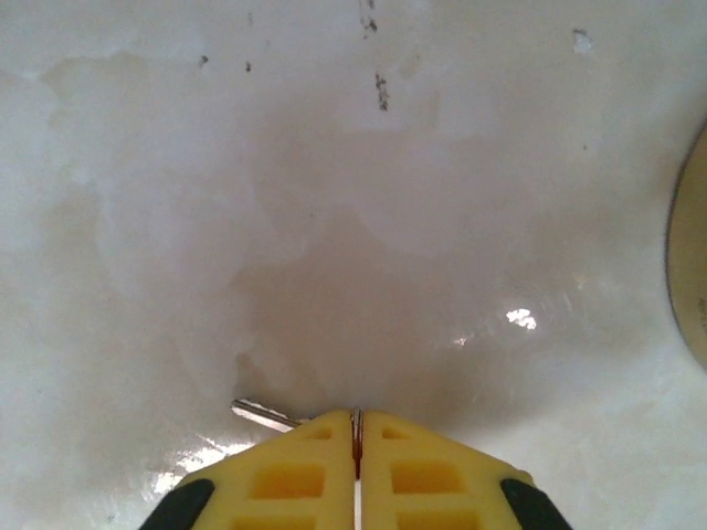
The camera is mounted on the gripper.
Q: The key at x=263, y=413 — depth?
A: About 9 centimetres
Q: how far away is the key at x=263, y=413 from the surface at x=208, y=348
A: About 2 centimetres
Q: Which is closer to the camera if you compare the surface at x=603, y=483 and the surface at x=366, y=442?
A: The surface at x=366, y=442
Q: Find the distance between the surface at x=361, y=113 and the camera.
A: About 8 centimetres
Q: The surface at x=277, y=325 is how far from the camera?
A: About 9 centimetres
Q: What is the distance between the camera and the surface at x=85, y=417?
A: About 9 centimetres
